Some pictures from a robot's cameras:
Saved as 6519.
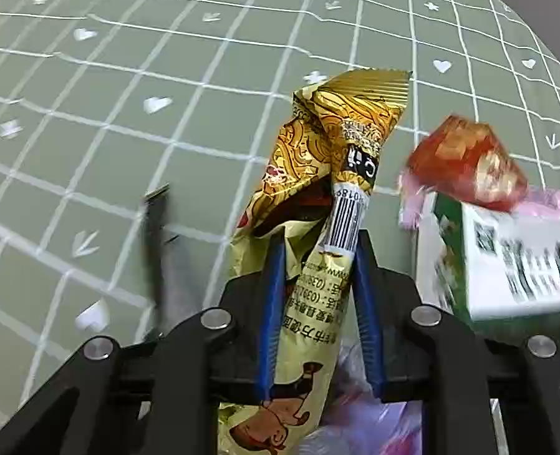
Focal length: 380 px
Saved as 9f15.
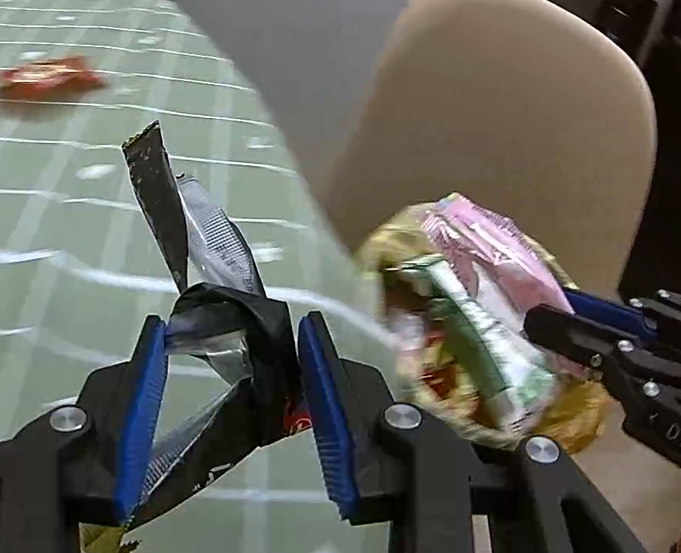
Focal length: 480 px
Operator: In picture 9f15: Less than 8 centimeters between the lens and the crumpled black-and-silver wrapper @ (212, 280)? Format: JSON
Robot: {"result": false}
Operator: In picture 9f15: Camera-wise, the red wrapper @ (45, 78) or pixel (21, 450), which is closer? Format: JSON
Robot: {"result": "pixel (21, 450)"}
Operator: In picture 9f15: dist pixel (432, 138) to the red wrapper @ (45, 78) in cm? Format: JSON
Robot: {"result_cm": 41.2}
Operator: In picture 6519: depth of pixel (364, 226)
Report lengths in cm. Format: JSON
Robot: {"result_cm": 19.3}
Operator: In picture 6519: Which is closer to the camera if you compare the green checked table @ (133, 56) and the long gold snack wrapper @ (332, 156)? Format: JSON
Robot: {"result": "long gold snack wrapper"}
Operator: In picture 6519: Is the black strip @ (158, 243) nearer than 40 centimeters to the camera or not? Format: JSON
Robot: {"result": true}
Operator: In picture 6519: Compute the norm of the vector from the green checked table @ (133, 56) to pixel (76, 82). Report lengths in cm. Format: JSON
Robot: {"result_cm": 4.6}
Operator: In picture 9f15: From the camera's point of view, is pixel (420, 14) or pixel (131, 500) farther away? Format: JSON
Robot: {"result": "pixel (420, 14)"}
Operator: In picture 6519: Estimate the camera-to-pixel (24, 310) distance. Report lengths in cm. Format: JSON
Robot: {"result_cm": 15.9}
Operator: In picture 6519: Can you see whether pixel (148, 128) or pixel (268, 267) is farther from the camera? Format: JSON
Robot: {"result": "pixel (148, 128)"}
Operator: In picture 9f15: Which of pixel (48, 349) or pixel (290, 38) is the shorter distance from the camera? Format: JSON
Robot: {"result": "pixel (48, 349)"}
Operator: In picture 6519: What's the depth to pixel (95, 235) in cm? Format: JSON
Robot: {"result_cm": 18.1}
